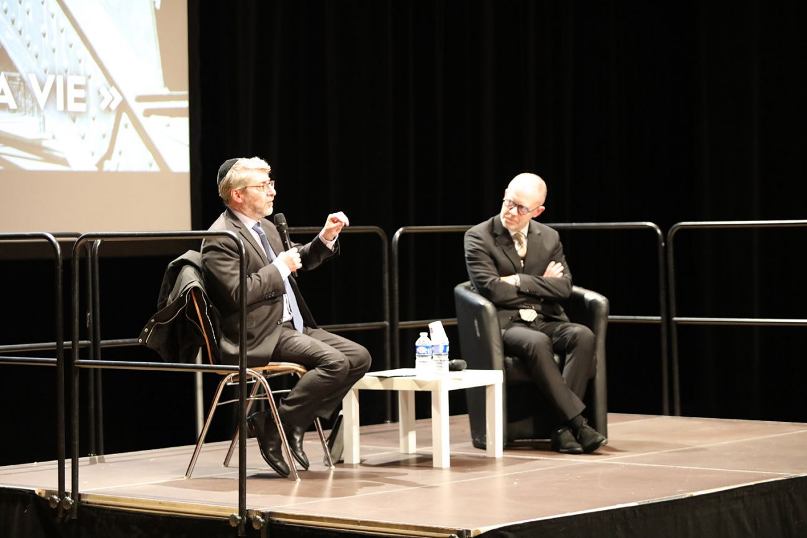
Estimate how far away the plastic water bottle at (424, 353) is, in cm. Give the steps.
Edges: (423, 331), (423, 374)
Actual span ≈ 15.9 cm
Span in pixels = 374 - 331 = 43 px
Focal length ≈ 2200 px
Depth = focal length · actual span / span in pixels = 2200 · 15.9 / 43 = 813.5 cm
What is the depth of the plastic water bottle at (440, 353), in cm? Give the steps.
Edges: (442, 326), (446, 373)
Actual span ≈ 17.5 cm
Span in pixels = √((446 - 442)² + (373 - 326)²) = 47 px
Depth = focal length · actual span / span in pixels = 2200 · 17.5 / 47 = 819.1 cm
